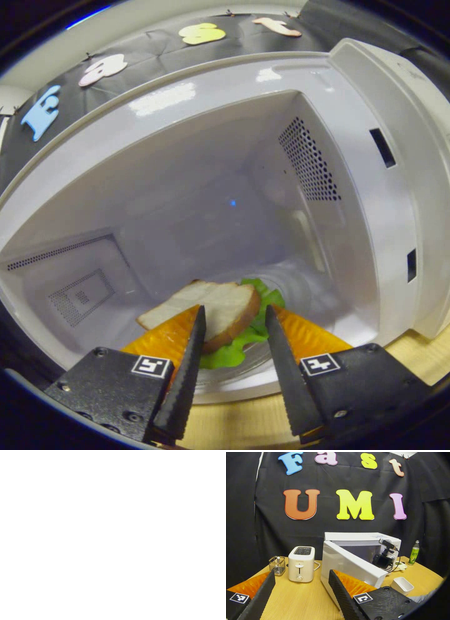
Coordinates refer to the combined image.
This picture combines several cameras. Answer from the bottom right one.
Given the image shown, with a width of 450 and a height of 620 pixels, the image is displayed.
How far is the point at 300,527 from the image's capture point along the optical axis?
86.5cm

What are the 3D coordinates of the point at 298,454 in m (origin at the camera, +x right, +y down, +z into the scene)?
(-0.323, -0.931, 0.752)

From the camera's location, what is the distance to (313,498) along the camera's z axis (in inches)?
33.47

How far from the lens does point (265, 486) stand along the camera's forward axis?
74.4 cm

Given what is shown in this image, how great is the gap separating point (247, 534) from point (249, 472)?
68.2 centimetres

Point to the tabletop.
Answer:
[299, 609]

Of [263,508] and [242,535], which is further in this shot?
[263,508]

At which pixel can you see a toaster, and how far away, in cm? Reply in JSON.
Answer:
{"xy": [301, 564], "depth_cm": 43.8}

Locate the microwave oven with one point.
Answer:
(360, 551)

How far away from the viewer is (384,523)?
94.6 cm

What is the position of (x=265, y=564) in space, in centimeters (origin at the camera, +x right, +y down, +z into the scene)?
(-69.2, 35.3, 88.1)

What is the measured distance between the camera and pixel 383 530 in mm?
950

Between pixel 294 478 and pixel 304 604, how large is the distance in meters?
1.04

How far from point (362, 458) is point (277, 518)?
3.660 ft

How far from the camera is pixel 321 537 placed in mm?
898

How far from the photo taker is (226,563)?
47.5 cm

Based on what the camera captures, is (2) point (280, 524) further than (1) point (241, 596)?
Yes

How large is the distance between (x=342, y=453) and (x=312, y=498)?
68.0 centimetres

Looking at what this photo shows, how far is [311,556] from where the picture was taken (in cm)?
47.2
